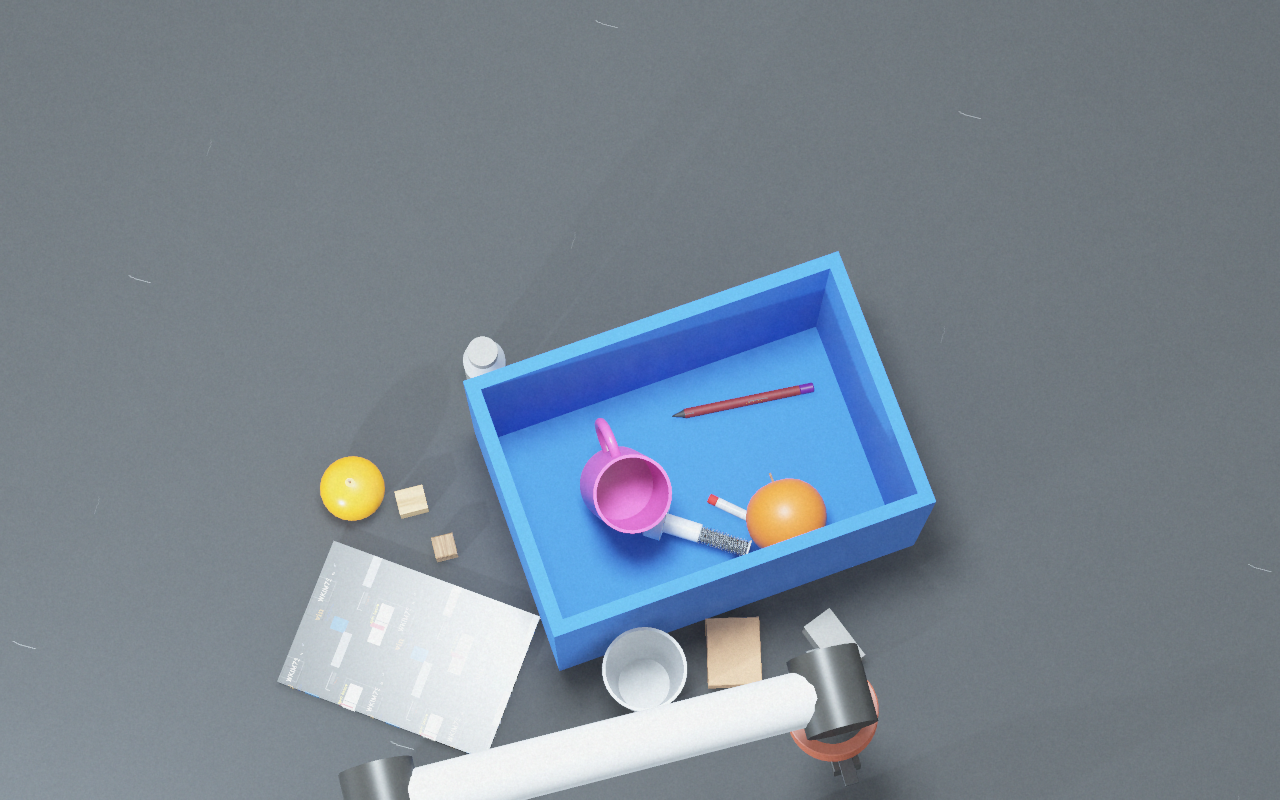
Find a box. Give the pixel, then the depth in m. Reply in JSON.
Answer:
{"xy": [733, 651], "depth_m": 2.883}

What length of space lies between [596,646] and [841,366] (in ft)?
1.232

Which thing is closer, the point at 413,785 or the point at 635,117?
the point at 413,785

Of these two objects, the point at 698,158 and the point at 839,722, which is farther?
the point at 698,158

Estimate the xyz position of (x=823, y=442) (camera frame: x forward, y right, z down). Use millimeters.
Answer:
(2953, 187, 43)

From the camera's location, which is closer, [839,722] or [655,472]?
[839,722]

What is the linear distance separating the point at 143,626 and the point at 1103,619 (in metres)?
0.965

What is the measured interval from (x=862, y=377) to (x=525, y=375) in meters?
0.328

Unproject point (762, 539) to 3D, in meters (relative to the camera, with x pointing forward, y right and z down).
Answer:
(2.861, 0.121, 0.138)

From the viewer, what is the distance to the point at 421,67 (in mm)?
3049

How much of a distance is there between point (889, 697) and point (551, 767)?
0.560 meters

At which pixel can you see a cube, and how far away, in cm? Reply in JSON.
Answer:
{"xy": [444, 547], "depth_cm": 290.7}

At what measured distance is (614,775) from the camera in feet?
8.087

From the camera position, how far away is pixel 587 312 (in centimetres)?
298.7

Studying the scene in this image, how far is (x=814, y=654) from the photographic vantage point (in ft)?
8.174

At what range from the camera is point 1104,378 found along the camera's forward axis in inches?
117.05

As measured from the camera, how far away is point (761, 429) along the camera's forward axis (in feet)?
9.699

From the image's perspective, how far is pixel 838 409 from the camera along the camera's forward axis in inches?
116.59

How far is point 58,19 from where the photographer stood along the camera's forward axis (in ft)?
10.039
